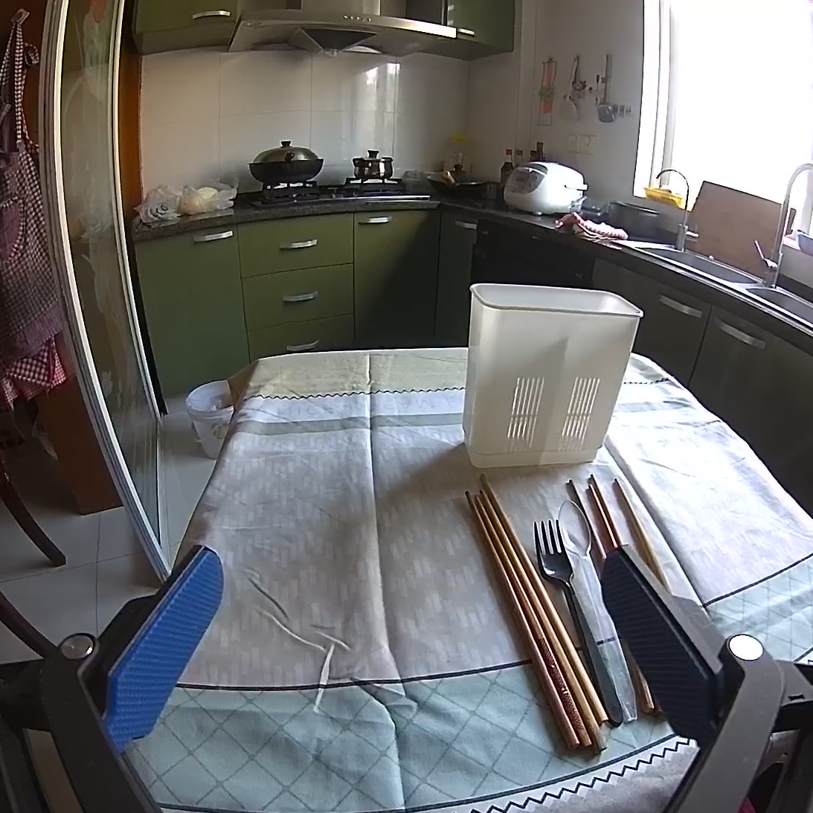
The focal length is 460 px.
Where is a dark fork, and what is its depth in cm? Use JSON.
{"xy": [548, 542], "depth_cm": 34.0}
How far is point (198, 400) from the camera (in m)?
1.547
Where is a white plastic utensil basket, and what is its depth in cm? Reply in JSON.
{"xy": [548, 351], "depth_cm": 35.2}
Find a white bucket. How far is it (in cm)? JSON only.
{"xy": [210, 405], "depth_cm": 158.2}
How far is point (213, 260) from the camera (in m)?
1.528
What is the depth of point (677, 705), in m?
0.065
